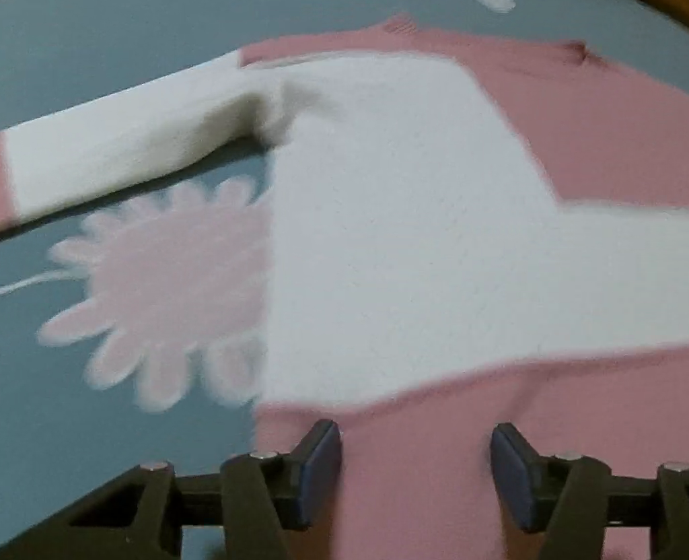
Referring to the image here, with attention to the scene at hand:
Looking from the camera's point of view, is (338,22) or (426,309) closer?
(426,309)

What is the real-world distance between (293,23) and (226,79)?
0.16 meters

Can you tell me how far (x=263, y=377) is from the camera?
18.2cm

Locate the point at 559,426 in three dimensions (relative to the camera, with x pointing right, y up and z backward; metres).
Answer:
(0.077, -0.053, -0.165)

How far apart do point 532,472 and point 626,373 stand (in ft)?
0.37

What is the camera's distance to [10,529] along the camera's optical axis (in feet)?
0.43

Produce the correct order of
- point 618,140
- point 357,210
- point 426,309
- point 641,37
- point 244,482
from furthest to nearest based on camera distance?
point 641,37
point 618,140
point 357,210
point 426,309
point 244,482

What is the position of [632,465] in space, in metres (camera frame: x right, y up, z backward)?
(0.104, -0.067, -0.153)

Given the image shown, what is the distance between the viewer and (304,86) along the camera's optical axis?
0.33 metres

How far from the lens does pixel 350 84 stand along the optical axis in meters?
0.34

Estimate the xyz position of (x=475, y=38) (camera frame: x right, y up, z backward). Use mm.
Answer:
(121, 241, -444)

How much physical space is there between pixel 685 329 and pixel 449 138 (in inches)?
6.87

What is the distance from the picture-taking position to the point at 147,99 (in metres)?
0.32

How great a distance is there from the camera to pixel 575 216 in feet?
0.82

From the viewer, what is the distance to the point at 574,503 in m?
0.08

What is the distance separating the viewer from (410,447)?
15.9cm

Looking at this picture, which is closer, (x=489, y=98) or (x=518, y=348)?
(x=518, y=348)

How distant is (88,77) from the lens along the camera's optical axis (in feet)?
1.19

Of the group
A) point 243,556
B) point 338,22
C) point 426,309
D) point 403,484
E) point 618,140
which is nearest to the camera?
point 243,556

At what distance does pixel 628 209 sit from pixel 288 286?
201 millimetres

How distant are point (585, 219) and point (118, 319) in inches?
9.32

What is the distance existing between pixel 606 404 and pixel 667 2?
3.537 ft

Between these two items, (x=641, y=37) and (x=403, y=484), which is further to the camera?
(x=641, y=37)
